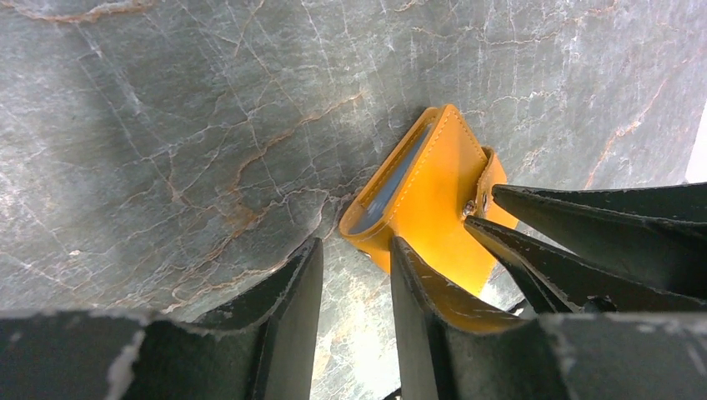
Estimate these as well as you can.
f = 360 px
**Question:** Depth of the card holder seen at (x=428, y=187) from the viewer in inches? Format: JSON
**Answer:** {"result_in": 6.1}

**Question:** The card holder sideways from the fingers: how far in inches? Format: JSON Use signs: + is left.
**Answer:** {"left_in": -1.2}

